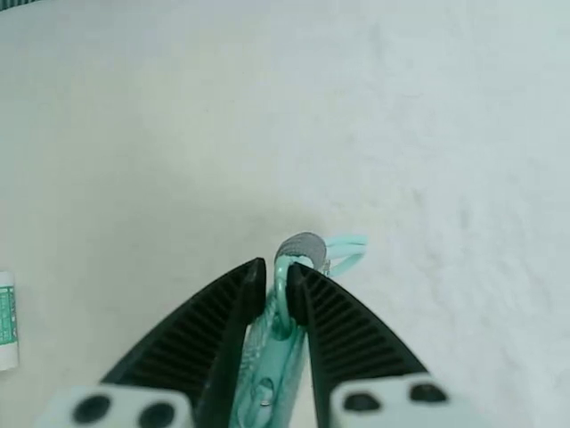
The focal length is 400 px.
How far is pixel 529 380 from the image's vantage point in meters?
0.265

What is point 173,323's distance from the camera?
0.099 metres

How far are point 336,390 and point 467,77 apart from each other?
0.266 metres

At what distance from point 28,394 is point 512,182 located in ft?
1.317

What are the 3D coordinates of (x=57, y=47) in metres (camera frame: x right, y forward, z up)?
(-0.196, 0.336, 0.139)

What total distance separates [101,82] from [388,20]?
0.755 feet

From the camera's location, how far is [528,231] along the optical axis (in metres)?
0.271

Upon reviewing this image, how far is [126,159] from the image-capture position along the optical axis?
320 millimetres

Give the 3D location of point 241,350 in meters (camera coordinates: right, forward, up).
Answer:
(-0.015, 0.117, -0.040)

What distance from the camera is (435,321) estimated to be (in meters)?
0.279

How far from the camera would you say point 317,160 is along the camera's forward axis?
29.5 centimetres

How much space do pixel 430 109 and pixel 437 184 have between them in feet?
0.175

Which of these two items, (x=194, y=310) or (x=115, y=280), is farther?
(x=115, y=280)

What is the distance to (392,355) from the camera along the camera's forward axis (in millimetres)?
89

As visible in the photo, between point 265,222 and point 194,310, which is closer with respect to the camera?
point 194,310

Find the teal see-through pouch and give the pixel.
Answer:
[281, 308]

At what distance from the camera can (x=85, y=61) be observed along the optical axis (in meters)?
0.330

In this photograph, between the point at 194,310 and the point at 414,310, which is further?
the point at 414,310
